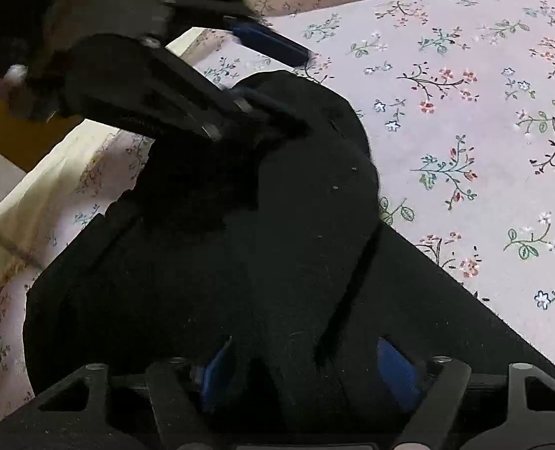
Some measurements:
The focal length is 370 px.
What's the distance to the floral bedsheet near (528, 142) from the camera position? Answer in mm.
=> Depth: 196 millimetres.
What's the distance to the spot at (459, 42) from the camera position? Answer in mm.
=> Depth: 257 millimetres.
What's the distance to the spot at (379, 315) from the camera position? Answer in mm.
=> Depth: 155 millimetres.
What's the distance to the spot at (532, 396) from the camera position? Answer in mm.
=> Depth: 65 millimetres.
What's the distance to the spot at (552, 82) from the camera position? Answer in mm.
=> Depth: 205 millimetres.
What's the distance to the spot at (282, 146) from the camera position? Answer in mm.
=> Depth: 223 millimetres.
